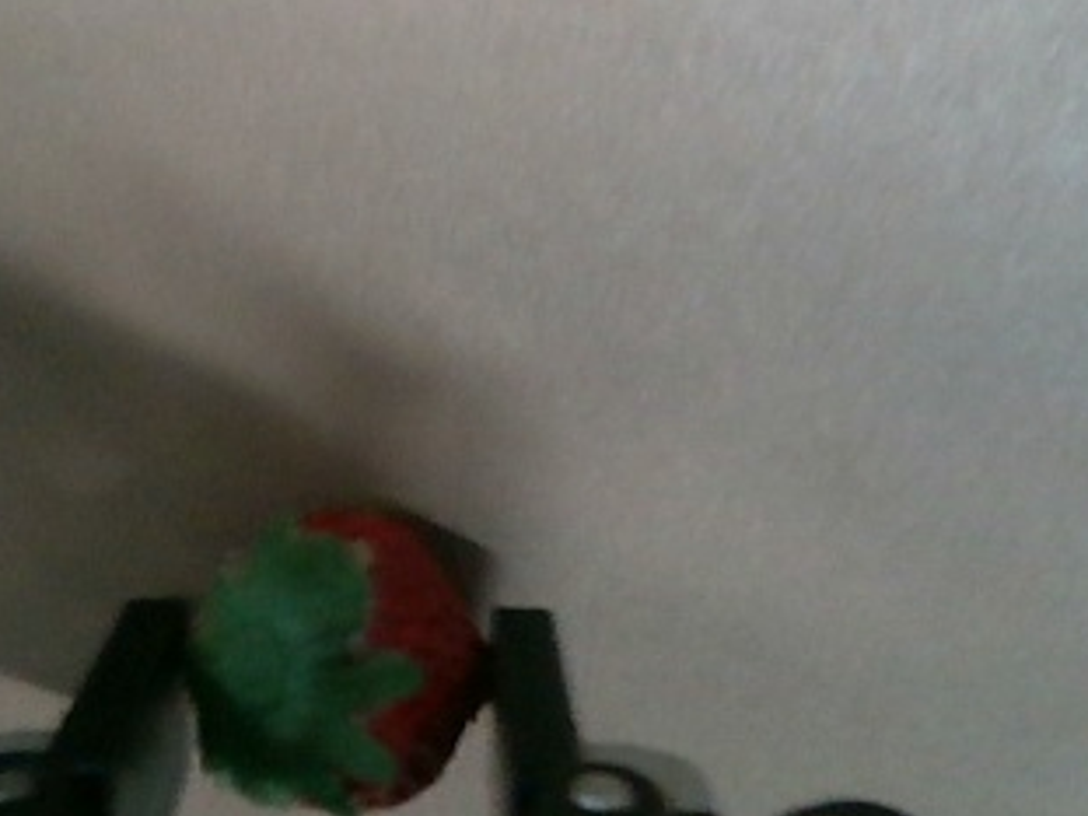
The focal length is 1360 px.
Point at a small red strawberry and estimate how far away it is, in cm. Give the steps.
Location: (334, 642)
Endpoints: (337, 509), (337, 814)
Apparent size = 814 - 509 = 305 px
True size ≈ 3.1 cm
Distance = focal length × true size / apparent size = 1360 × 3.1 / 305 = 13.8 cm
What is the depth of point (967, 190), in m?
0.148
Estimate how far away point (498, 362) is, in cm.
15.0
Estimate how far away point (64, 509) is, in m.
0.151
